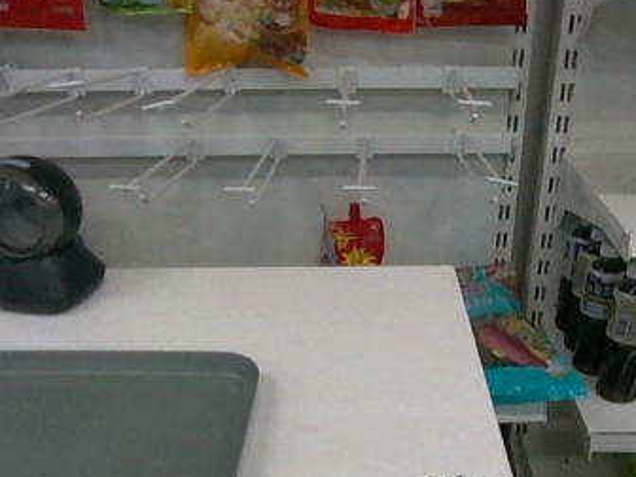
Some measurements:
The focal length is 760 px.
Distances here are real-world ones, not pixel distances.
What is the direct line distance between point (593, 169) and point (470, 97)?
21.1 centimetres
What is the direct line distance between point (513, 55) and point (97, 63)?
60.4 centimetres
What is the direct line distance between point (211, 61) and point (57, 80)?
22.7 centimetres
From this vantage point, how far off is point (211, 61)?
112.5 centimetres
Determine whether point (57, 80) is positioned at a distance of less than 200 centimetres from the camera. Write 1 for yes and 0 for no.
1
